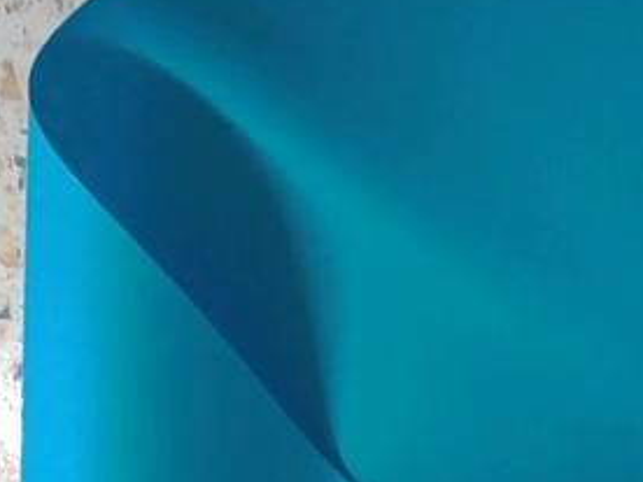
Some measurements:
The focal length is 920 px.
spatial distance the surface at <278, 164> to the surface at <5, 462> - 1.8 in
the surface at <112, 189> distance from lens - 3.9 in
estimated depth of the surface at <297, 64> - 3.8 in
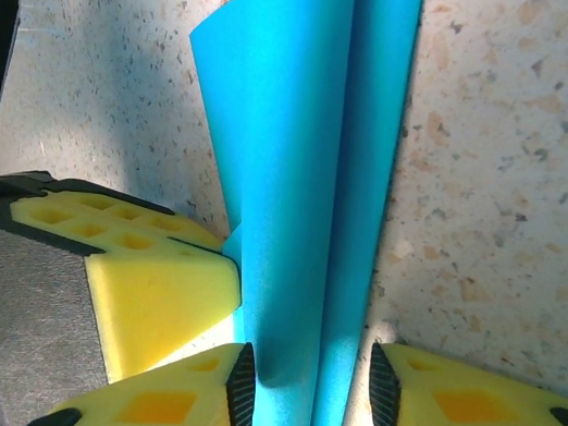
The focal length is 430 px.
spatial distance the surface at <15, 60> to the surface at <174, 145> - 10.5 in
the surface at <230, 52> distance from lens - 4.4 in
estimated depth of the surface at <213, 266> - 4.6 in
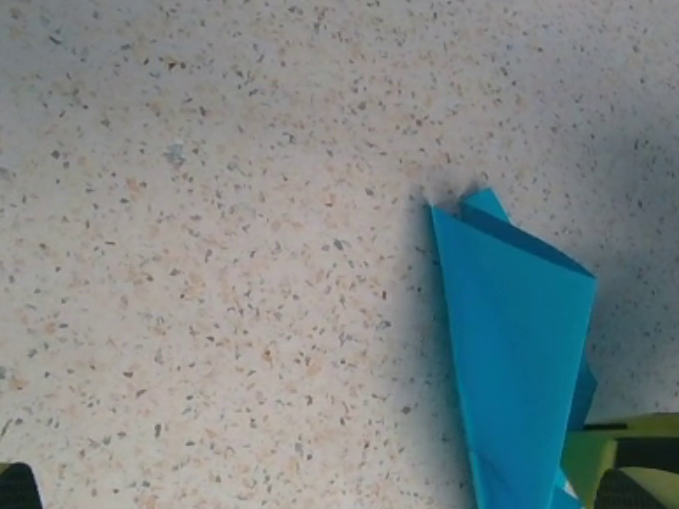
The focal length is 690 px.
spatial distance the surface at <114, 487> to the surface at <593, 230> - 10.0 in
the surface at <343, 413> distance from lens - 10.5 in
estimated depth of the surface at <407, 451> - 11.1 in
